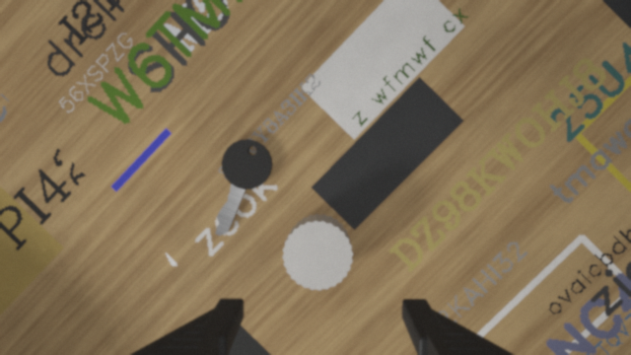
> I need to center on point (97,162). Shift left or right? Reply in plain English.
Left, no doubt.
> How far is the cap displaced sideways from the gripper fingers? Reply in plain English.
Just about 2 mm to the left.
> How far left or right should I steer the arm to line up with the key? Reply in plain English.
It comes to 37 mm to the left.
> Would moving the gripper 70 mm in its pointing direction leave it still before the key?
Nope
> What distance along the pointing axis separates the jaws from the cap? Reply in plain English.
Looks like 32 mm.
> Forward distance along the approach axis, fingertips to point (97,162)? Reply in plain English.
Approx. 57 mm.
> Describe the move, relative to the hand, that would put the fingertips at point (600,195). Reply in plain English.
Estimate: 125 mm to the right, 31 mm up and 52 mm forward.
